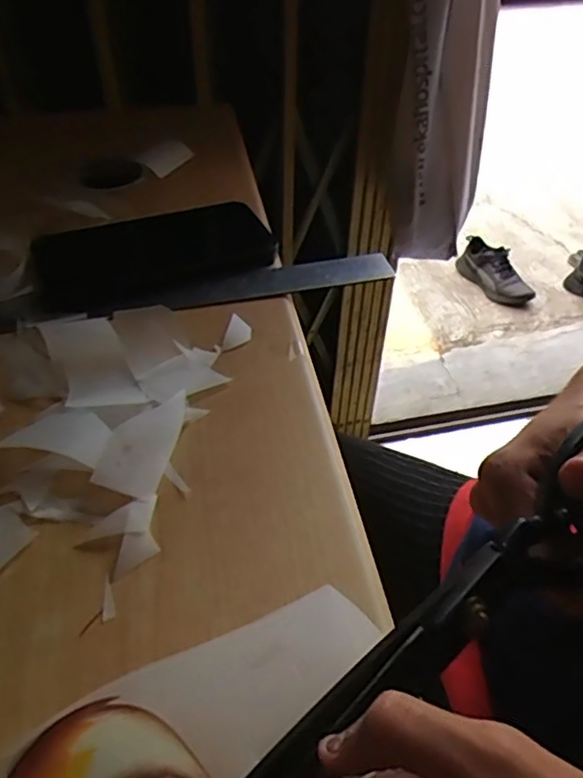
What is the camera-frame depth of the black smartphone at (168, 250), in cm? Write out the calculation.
Edge pixels: (35, 282), (274, 239)
Physical size across the line of sight: about 16.2 cm
Apparent size = sqrt((274 - 35)^2 + (282 - 239)^2) = 243 px
Focal length: about 610 px
Depth = focal length * physical size / apparent size = 610 * 16.2 / 243 = 40.7 cm
